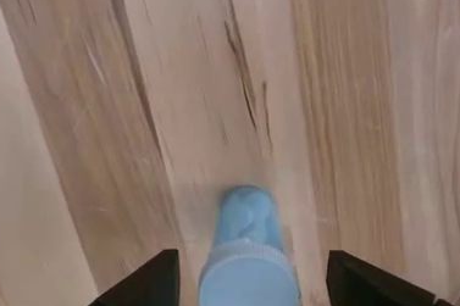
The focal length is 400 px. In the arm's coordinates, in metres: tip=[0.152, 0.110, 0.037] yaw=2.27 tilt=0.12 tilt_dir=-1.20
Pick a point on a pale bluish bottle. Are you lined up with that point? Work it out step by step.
Pale bluish bottle: at (248, 287)
Going straight down, the gripper lands at: (260, 264)
Gap right in the picture: about -0.003 m
Gap up in the picture: about -0.002 m
Picture right, in the arm's axes = (cos(yaw), sin(yaw)) = (cos(2.27), sin(2.27)) = (-0.644, 0.765)
Picture up, in the arm's axes = (-sin(yaw), cos(yaw)) = (-0.765, -0.644)
Move = gap right * picture right + gap up * picture up = -0.003 * (-0.644, 0.765) + (-0.002) * (-0.765, -0.644) = (0.003, -0.001) m
New position = tip + move = (0.152, 0.110) + (0.003, -0.001) = (0.155, 0.109) m
Distance to move = sqrt(0.003^2 + (-0.001)^2) = 0.003 m
Lined up (within 0.02 m)? 0.003 < 0.02, so yes
